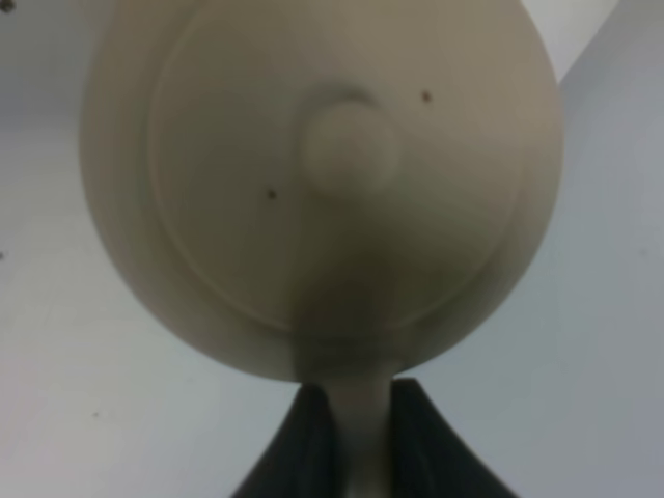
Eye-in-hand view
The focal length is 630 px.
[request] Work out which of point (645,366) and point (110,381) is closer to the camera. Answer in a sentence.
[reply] Between point (645,366) and point (110,381), the lens is nearest to point (110,381).
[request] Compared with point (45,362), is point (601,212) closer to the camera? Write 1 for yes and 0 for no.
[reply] 0
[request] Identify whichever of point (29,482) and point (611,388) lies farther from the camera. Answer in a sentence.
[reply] Measured from the camera, the farther of point (29,482) and point (611,388) is point (611,388).
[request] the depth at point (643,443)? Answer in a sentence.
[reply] From the lens, point (643,443) is about 0.554 meters away.
